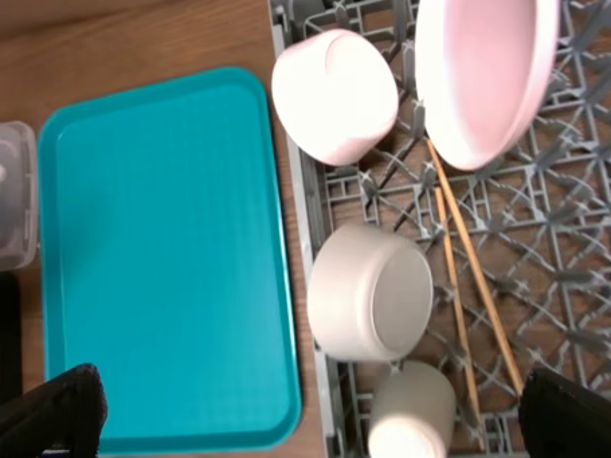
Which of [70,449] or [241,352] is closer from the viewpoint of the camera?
[70,449]

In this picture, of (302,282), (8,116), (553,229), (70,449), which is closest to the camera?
(70,449)

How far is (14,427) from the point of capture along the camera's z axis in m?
0.068

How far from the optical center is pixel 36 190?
54.2 centimetres

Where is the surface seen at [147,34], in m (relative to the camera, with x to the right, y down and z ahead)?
(-0.195, -0.240, 0.537)

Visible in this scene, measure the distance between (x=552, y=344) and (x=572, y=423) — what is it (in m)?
0.362

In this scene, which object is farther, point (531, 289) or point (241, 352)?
point (241, 352)

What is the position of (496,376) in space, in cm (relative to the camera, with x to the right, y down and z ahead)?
(17.0, 13.2, 38.4)

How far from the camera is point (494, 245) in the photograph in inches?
15.99

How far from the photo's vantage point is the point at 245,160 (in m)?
0.485

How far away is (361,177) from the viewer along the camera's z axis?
435 mm

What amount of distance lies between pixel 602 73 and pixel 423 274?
251 millimetres

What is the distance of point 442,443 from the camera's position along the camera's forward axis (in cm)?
31.2

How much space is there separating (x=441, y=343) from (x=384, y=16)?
13.14 inches

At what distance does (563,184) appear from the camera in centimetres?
39.2

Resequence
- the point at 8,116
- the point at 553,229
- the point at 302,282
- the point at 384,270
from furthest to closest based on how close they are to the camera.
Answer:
the point at 8,116
the point at 302,282
the point at 553,229
the point at 384,270

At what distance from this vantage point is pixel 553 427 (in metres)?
0.082

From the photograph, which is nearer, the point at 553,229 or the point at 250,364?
the point at 553,229

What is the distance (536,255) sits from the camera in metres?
0.389

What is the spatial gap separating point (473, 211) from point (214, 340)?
0.977ft

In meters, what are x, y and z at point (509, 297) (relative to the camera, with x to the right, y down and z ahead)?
(0.189, 0.063, 0.399)

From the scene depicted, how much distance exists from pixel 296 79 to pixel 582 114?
0.265 meters

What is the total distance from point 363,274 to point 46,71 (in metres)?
0.515
